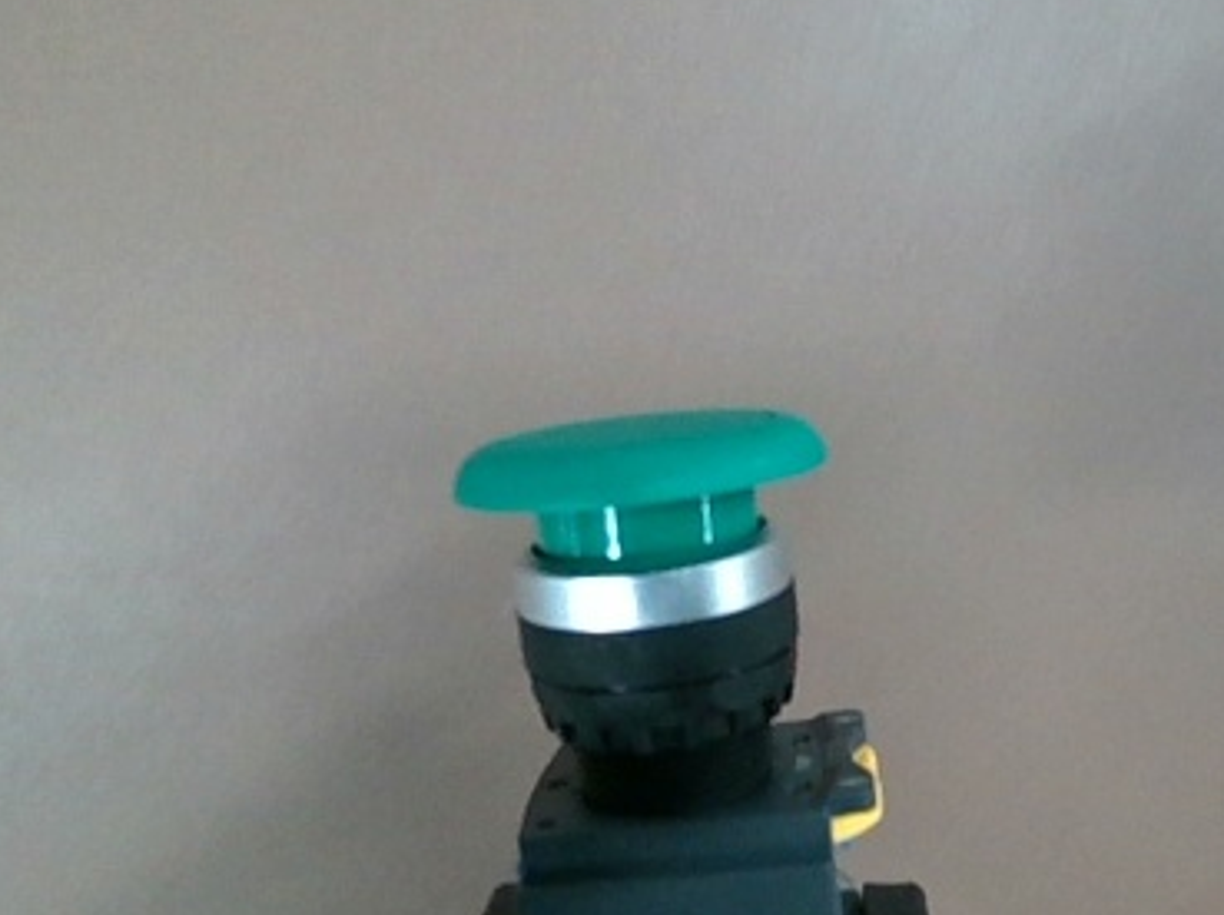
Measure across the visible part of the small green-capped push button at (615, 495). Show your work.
True size ~ 3.2 cm
Opposite edges: (487, 510), (797, 475)
Size in the image = sqrt((797 - 487)**2 + (510 - 475)**2) = 312 px
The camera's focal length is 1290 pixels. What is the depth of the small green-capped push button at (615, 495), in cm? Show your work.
Distance from the camera = focal length * true size / size in the image = 1290 * 3.2 / 312 = 13.2 cm
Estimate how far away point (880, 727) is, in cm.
31.5
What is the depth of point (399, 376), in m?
0.295
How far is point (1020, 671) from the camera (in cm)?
31.3
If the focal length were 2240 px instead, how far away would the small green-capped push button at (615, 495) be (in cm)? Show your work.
Distance from the camera = focal length * true size / size in the image = 2240 * 3.2 / 312 = 23.0 cm
